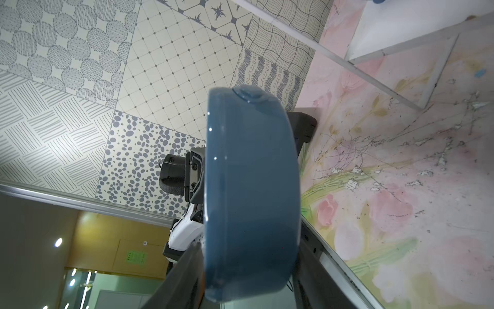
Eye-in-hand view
Q1. Any idea how wide the case at (250, 187) is? Tell me briefly.
A1. roughly 1.7 inches

Q2. If I'm looking through this camera, how far away is the case at (250, 187)? Answer in a sentence.
A2. The camera is 2.9 inches from the case at (250, 187).

